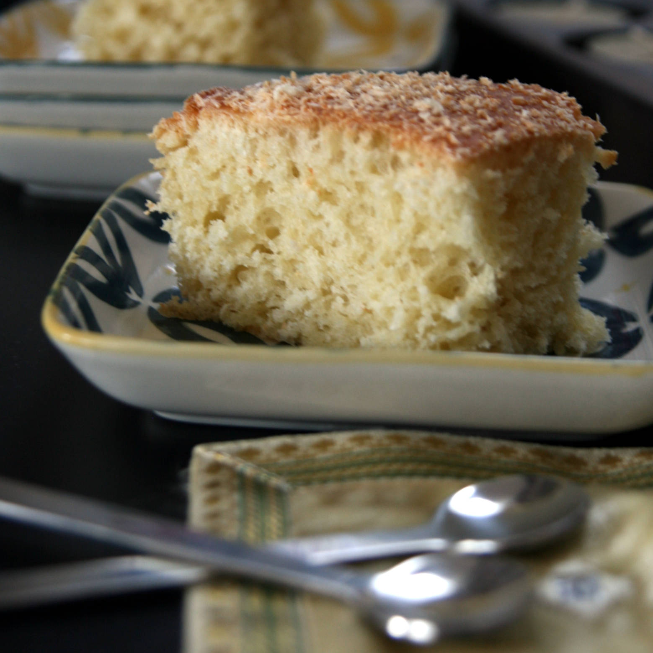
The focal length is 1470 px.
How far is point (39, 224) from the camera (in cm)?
35.0
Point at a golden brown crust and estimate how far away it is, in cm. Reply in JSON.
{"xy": [395, 110], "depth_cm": 27.1}
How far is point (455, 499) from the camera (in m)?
0.232
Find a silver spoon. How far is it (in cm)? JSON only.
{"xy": [465, 524], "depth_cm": 22.7}
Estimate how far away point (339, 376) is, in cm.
24.3
